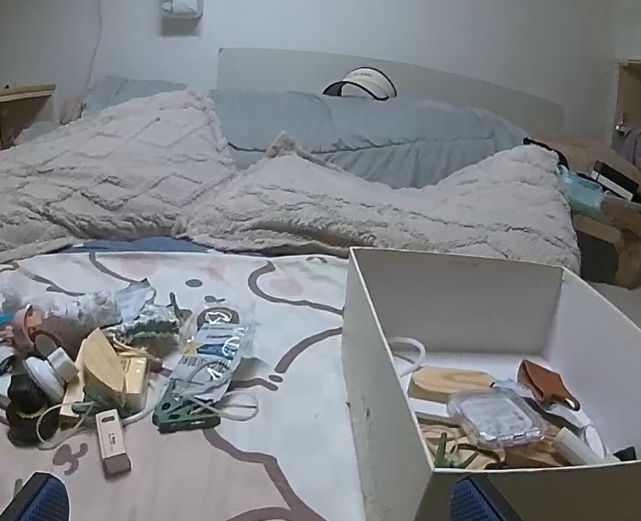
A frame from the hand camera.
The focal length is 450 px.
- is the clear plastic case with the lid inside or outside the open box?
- inside
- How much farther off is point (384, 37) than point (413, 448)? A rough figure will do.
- 1097 millimeters
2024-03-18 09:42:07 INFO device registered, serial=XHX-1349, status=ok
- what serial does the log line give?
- XHX-1349
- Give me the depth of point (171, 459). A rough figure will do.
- 308 millimeters
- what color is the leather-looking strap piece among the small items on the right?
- brown
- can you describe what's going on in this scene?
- it's a bedroom with a bed covered in a patterned sheet and fluffy, rumpled bedding further back. a pile of small odds and ends sits on the left, and an open box holding more small items is on the right. the dark blue tips of a gripper show at the bottom edge.
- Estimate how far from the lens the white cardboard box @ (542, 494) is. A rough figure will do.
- 183 millimeters
